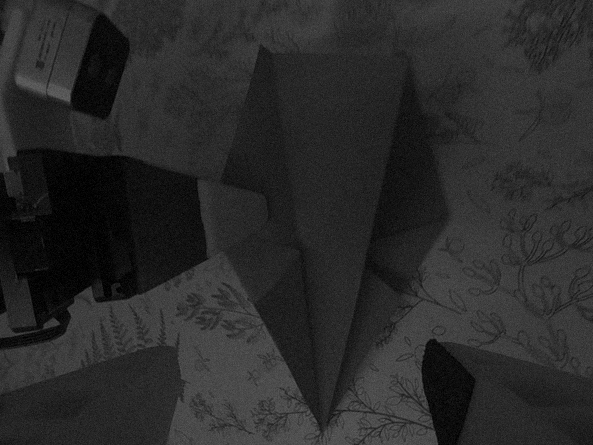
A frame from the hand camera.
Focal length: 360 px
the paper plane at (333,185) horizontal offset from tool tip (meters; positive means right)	0.016
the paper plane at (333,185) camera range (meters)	0.168
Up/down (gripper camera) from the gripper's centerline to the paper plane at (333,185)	up
